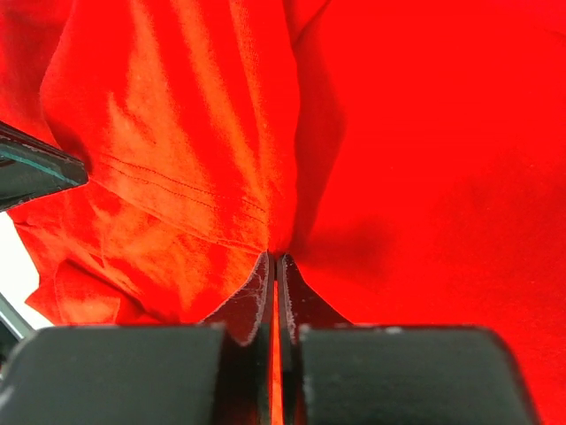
Operator: What's the distance from my viewpoint to the spot at (85, 198)?
A) 0.414 m
B) 0.779 m
C) 1.464 m
D) 0.220 m
Robot: D) 0.220 m
Operator: Distance between the spot at (83, 278) and the spot at (85, 198) please
A) 0.114 m
B) 0.060 m
C) 0.032 m
Robot: B) 0.060 m
Operator: Is the spot at (288, 300) nearer to the point the photo was taken from than the spot at (370, 135)?
A) No
B) Yes
Robot: B) Yes
Operator: What depth would a depth sensor at the camera report for the spot at (545, 165)?
A) 0.058 m
B) 0.099 m
Robot: B) 0.099 m
Operator: Need to know the nearer one: the spot at (355, 88) or the spot at (83, 278).
A) the spot at (83, 278)
B) the spot at (355, 88)
Robot: B) the spot at (355, 88)
